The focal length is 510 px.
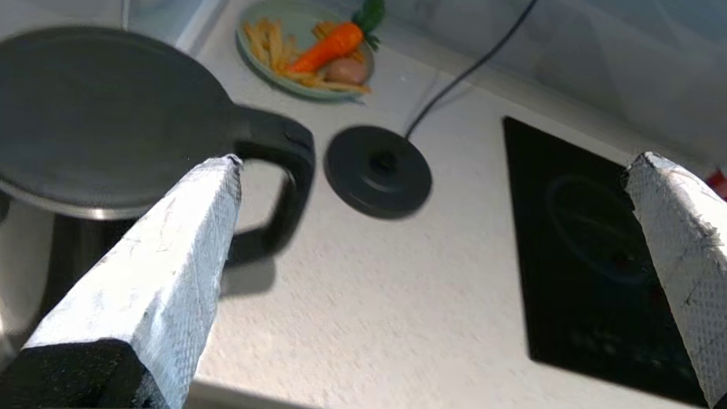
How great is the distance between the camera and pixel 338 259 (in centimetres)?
54.8

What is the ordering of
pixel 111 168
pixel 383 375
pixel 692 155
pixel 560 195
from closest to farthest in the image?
pixel 111 168 → pixel 383 375 → pixel 560 195 → pixel 692 155

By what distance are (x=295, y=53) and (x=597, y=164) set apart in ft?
1.779

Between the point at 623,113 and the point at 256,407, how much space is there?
2.667ft

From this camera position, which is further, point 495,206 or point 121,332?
point 495,206

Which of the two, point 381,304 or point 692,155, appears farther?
point 692,155

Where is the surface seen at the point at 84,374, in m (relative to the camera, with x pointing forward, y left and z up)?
(0.072, 0.039, -0.024)

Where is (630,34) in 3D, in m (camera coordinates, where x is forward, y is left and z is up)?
(0.785, -0.432, 0.274)

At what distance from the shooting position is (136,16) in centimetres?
41.1

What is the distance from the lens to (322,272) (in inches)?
20.89

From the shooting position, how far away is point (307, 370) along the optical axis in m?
0.463

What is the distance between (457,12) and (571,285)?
45.5 cm

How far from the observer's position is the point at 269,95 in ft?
2.158

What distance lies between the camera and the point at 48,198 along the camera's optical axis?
225 millimetres

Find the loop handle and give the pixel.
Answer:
[276,195]

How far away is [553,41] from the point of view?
2.669ft

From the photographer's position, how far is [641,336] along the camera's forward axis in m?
0.649

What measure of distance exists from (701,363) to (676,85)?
92.6 cm
